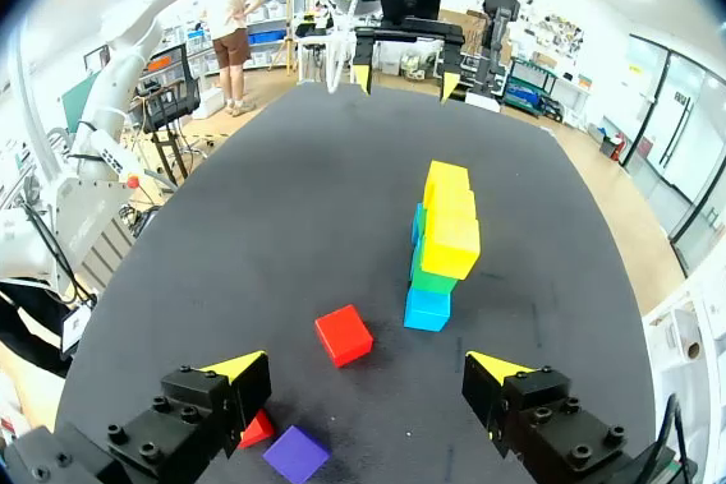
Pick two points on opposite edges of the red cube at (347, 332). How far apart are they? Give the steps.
Actual size ≈ 3.0 cm
Endpoints: (325, 345), (363, 324)
Apparent size = √((363 - 325)² + (345 - 324)²) = 43 px
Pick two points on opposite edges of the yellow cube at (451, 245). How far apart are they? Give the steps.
Actual size ≈ 4.0 cm
Endpoints: (448, 276), (456, 214)
Apparent size = √((456 - 448)² + (276 - 214)²) = 63 px
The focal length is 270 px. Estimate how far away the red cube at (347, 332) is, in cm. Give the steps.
Distance = focal length · actual size / apparent size = 270 · 3.0 / 43 = 18.8 cm
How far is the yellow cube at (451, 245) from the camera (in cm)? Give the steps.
Distance = focal length · actual size / apparent size = 270 · 4.0 / 63 = 17.1 cm
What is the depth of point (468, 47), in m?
2.453
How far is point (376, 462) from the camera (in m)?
0.148
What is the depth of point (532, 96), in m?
2.840
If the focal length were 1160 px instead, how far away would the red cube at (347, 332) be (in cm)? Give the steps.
Distance = focal length · actual size / apparent size = 1160 · 3.0 / 43 = 80.9 cm
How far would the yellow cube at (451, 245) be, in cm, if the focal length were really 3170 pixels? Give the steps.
Distance = focal length · actual size / apparent size = 3170 · 4.0 / 63 = 201.3 cm
